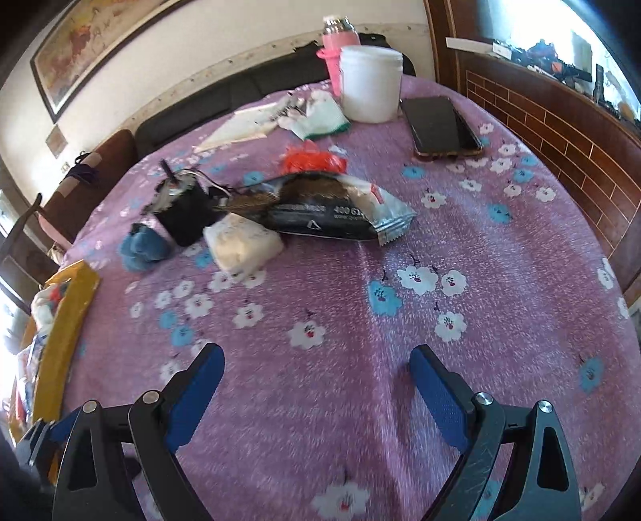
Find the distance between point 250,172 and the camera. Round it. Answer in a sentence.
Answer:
Its depth is about 0.27 m.
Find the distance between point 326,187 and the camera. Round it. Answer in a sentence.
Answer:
Its depth is about 0.14 m.
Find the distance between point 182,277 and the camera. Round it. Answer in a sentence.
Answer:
Its depth is about 0.20 m.
